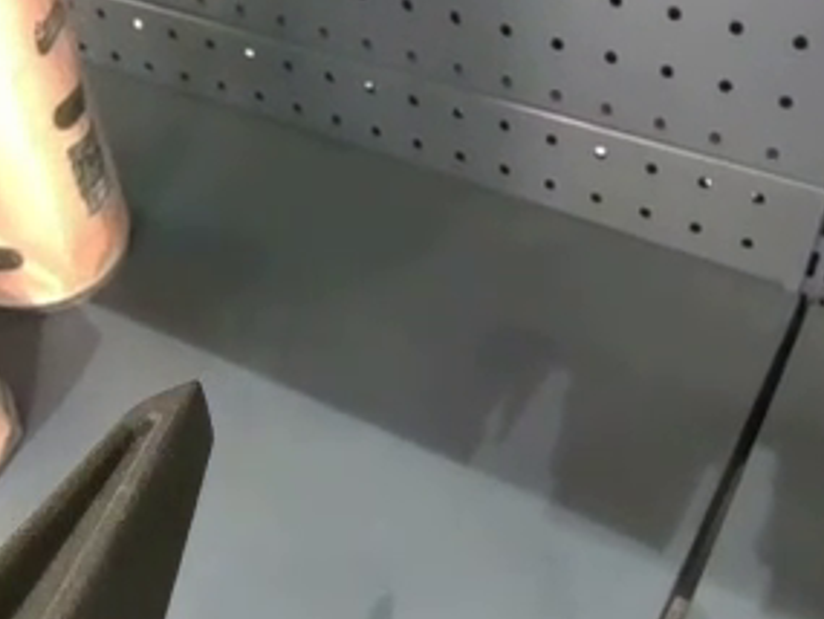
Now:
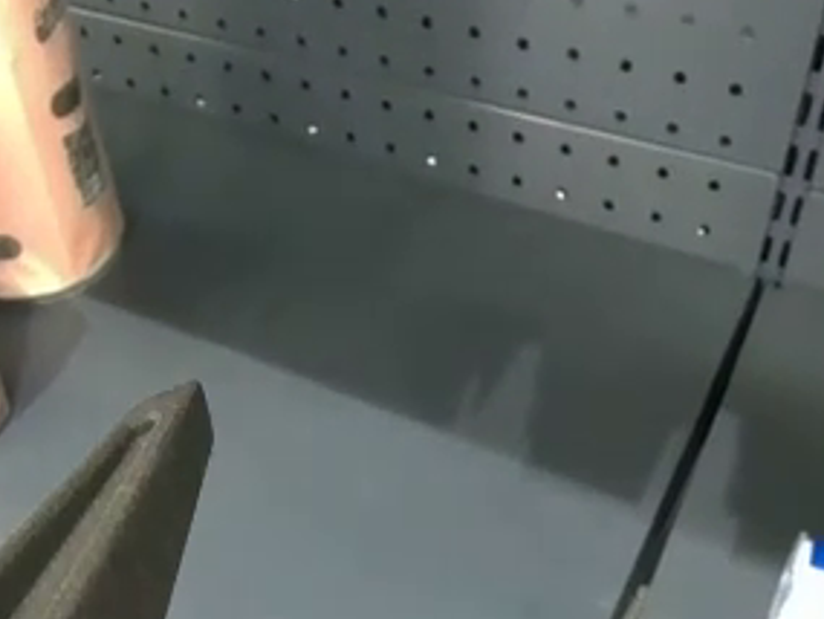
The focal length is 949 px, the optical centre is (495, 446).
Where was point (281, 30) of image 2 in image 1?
[303, 19]
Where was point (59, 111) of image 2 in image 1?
[62, 122]
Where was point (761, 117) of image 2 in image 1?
[812, 130]
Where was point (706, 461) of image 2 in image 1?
[739, 505]
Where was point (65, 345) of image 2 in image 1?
[78, 357]
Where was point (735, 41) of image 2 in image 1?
[787, 51]
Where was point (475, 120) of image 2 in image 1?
[506, 120]
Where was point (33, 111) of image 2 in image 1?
[35, 123]
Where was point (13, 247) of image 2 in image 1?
[15, 258]
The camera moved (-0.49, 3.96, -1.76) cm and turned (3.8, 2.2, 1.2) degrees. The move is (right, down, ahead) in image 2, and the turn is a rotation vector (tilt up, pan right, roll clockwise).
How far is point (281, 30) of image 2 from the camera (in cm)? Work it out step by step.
Match in image 1: (303, 19)
Lens distortion: small
Corrected for the turn = (303, 19) rotated by (-3.8, -2.2, -1.2) degrees = (262, 94)
Disparity in y = 94 - 30 = 64 px
Pixels from centre = 94 - 446 = -352 px
Depth = (focal length · move down - pixels from centre · move ahead) / disparity = (949 · 3.96 - (-352) · (-1.76)) / 64 = (3758.04 - 619.52) / 64 = 3138.52 / 64 = 49.0 cm
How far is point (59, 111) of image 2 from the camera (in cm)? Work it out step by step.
Match in image 1: (62, 122)
Lens distortion: small
Corrected for the turn = (62, 122) rotated by (-3.8, -2.2, -1.2) degrees = (20, 195)
Disparity in y = 195 - 111 = 84 px
Pixels from centre = 195 - 446 = -251 px
Depth = (focal length · move down - pixels from centre · move ahead) / disparity = (949 · 3.96 - (-251) · (-1.76)) / 84 = (3758.04 - 441.76) / 84 = 3316.28 / 84 = 39.5 cm
